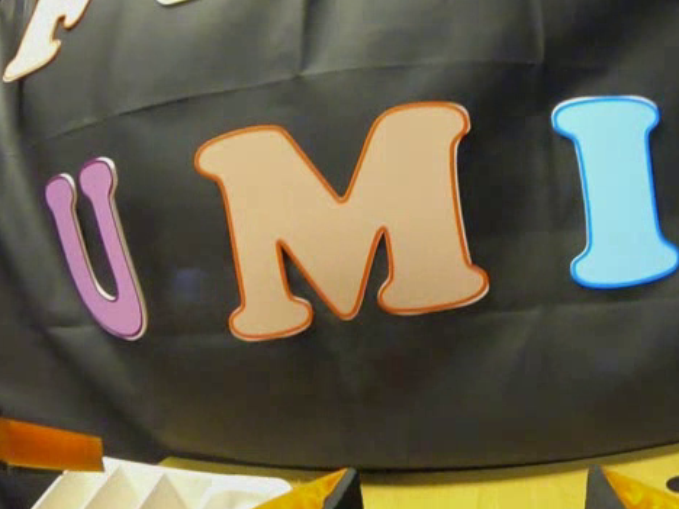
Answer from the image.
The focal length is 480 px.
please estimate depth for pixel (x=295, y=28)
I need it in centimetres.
roughly 62.0 centimetres
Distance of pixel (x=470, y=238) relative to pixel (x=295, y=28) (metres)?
roughly 0.439 metres
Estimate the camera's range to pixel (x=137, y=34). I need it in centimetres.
roughly 67.3 centimetres
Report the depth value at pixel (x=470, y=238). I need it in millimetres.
roughly 580 millimetres
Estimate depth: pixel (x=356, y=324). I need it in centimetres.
roughly 61.7 centimetres
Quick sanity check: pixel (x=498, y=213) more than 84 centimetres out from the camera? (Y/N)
N
